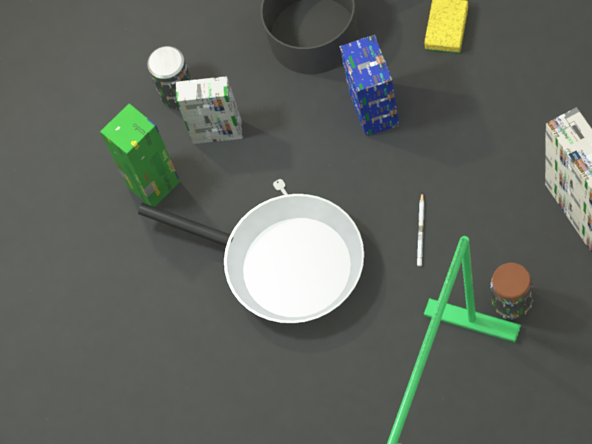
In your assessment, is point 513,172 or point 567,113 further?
point 513,172

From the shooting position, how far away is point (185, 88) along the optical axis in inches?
115.74

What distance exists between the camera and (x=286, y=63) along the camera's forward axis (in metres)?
3.10

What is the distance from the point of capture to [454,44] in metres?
3.06

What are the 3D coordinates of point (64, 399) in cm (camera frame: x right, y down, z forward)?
(-39.4, 30.2, 289.8)

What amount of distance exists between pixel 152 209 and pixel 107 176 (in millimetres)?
163

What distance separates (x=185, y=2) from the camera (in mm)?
3207

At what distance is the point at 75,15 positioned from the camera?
3.23 m

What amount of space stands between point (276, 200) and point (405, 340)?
0.34 m

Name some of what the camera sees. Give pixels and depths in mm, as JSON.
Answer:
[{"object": "pencil", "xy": [420, 231], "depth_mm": 2937}, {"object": "pan", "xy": [285, 255], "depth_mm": 2954}]

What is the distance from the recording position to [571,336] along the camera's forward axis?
282.9 centimetres

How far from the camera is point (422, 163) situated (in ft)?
9.84

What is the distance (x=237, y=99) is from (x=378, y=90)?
0.32 metres

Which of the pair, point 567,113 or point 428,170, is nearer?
point 567,113

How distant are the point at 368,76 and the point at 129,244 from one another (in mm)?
520

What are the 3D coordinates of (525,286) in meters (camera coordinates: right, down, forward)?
(0.373, 0.104, 2.772)

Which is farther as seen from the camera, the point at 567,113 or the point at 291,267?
the point at 291,267

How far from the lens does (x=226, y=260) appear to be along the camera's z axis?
2.92 m
